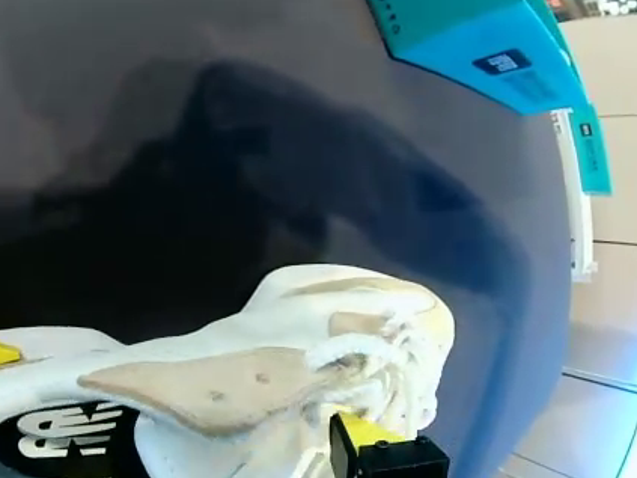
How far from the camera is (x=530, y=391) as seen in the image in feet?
1.540

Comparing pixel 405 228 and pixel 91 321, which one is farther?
pixel 405 228

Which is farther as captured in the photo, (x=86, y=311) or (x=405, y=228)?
(x=405, y=228)

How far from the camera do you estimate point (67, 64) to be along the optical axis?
0.118 m

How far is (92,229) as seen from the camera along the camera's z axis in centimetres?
12.9

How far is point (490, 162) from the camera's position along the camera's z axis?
345 millimetres

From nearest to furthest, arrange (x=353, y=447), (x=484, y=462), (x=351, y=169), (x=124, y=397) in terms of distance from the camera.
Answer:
(x=124, y=397)
(x=353, y=447)
(x=351, y=169)
(x=484, y=462)

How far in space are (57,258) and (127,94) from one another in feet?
0.314

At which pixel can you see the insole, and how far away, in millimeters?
[67,432], 81 millimeters

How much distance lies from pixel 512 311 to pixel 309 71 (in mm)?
389

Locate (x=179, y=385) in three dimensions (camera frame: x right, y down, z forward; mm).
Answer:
(-30, 31, 58)

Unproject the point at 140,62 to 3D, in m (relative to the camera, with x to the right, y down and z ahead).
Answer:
(-0.096, -0.109, 0.143)

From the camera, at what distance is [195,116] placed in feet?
0.529

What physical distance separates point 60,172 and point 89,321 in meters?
0.080

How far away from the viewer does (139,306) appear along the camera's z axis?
14.1cm

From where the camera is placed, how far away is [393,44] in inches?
9.73

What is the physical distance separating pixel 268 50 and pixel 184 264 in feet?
0.498

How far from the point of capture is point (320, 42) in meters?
0.212
